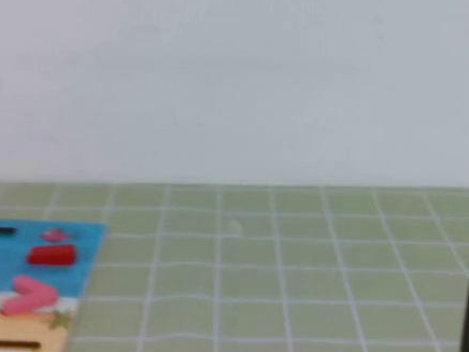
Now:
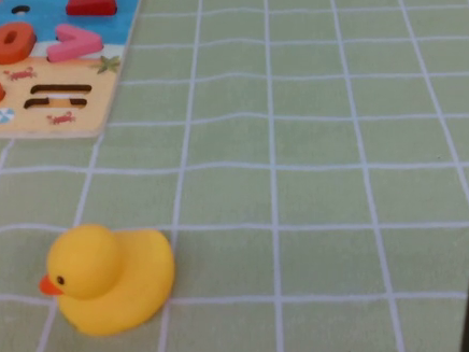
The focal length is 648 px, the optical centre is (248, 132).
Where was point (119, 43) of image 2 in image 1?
[74, 296]
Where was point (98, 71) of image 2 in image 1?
[49, 326]
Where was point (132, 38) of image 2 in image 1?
[87, 289]
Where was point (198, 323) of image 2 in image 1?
out of view
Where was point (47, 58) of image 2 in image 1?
[2, 311]
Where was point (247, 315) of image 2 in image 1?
out of view
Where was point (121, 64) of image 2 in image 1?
[72, 319]
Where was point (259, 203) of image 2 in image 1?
out of view
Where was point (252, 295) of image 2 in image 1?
out of view
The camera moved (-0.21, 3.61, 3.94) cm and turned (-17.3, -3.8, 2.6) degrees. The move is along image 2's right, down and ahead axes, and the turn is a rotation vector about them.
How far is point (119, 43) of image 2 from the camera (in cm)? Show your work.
In image 1: (74, 296)
Lens distortion: small
Corrected for the turn = (74, 296) rotated by (17.3, 3.8, -2.6) degrees = (127, 102)
Disparity in y = 102 - 43 = 59 px
Pixels from centre = 102 - 132 = -30 px
Depth = (focal length * move down - pixels from centre * move ahead) / disparity = (648 * 3.61 - (-30) * 3.94) / 59 = (2339.28 - (-118.2)) / 59 = 2457.48 / 59 = 41.7 cm
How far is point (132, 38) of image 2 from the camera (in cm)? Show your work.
In image 1: (87, 289)
Lens distortion: small
Corrected for the turn = (87, 289) rotated by (17.3, 3.8, -2.6) degrees = (139, 95)
Disparity in y = 95 - 38 = 57 px
Pixels from centre = 95 - 132 = -37 px
Depth = (focal length * move down - pixels from centre * move ahead) / disparity = (648 * 3.61 - (-37) * 3.94) / 57 = (2339.28 - (-145.78)) / 57 = 2485.06 / 57 = 43.6 cm
